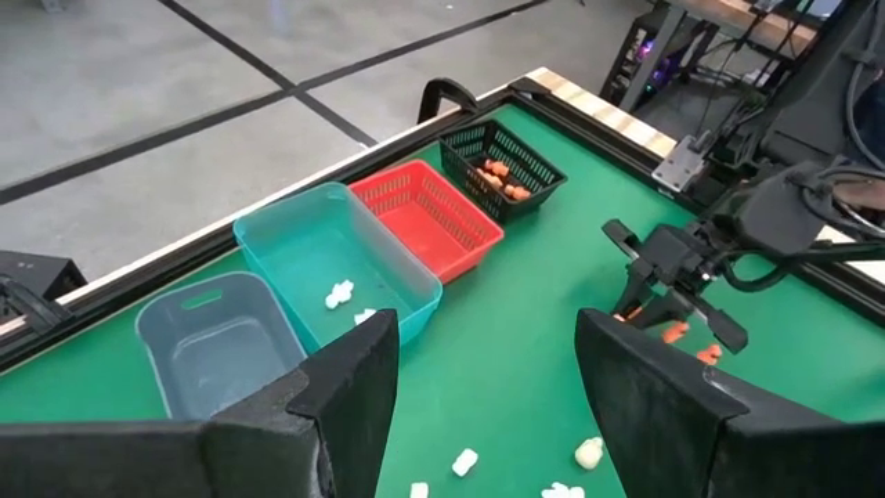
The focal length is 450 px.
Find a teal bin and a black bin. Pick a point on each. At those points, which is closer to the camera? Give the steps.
Teal bin: pixel (314, 241), depth ≈ 50.7 cm
Black bin: pixel (484, 140), depth ≈ 67.1 cm
Compare the depths: 50.7 < 67.1
Closer: teal bin
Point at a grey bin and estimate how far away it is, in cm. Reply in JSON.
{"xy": [216, 334], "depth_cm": 41.5}
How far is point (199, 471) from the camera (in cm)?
3.7
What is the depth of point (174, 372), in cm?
38.4
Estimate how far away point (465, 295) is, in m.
0.509
